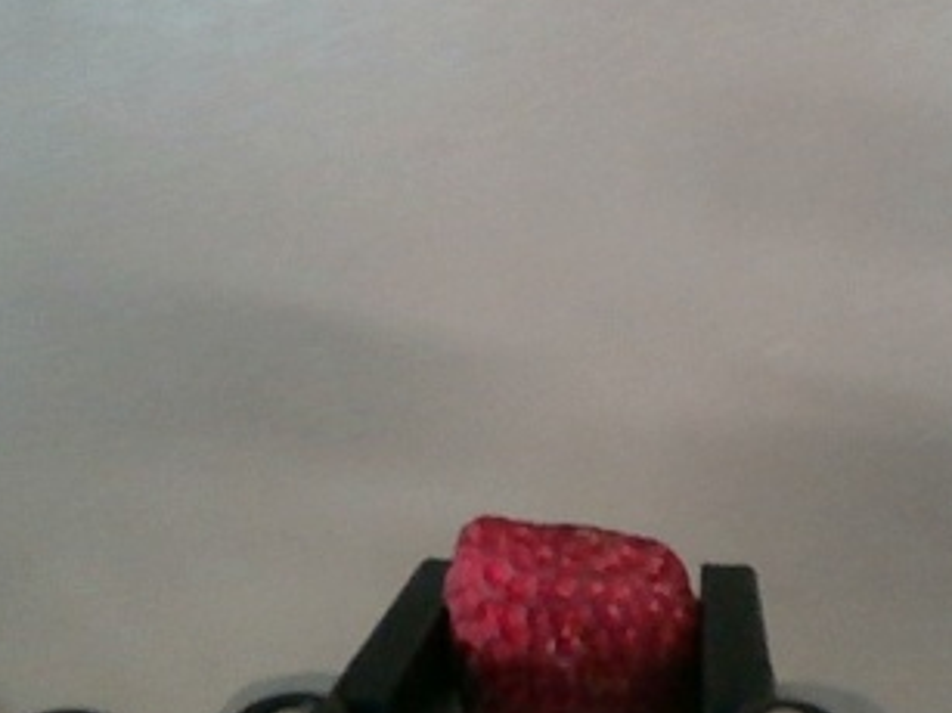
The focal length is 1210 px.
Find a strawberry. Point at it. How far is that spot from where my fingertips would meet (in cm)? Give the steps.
Where the fingertips would meet: at (579, 675), depth ≈ 16.4 cm
Strawberry: at (572, 618), depth ≈ 12.8 cm
Forward = object depth − fingertip depth = 12.8 − 16.4 = -3.6 cm
Right of the fingertips ≈ 0.1 cm
Down from the fingertips ≈ -2.0 cm
Total distance = √(forward² + right² + down²) = √((-3.6)² + 0.1² + (-2.0)²) = 4.1 cm
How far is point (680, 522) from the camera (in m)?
0.268
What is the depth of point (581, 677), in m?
0.127
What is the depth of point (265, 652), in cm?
27.6
